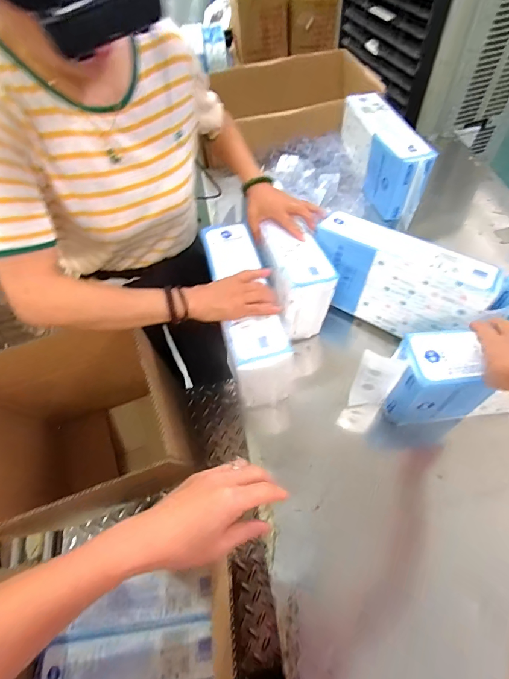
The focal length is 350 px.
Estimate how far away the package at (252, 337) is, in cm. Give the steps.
Endpoints: (231, 224), (271, 405)
Actual size: about 34.7 cm
Size in pixels = sqrt((271 - 231)^2 + (405 - 224)^2) = 185 px
Depth = focal length * actual size / size in pixels = 350 * 34.7 / 185 = 65.6 cm
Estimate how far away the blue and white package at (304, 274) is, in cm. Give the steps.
Endpoints: (271, 222), (309, 338)
Actual size: about 24.1 cm
Size in pixels = sqrt((309 - 271)^2 + (338 - 222)^2) = 122 px
Depth = focal length * actual size / size in pixels = 350 * 24.1 / 122 = 69.1 cm
